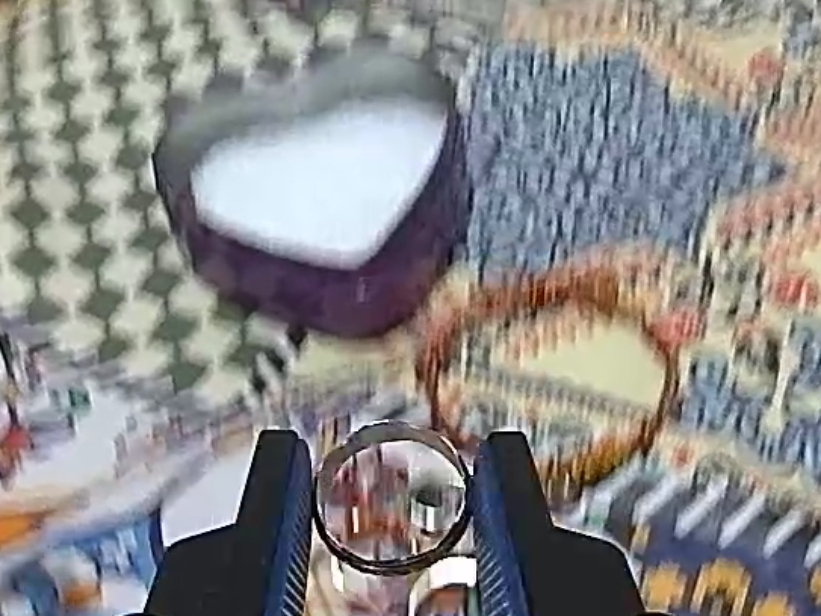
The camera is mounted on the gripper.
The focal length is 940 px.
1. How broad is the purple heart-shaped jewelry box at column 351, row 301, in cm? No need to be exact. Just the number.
9
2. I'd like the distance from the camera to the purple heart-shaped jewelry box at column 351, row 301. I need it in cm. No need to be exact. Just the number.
26
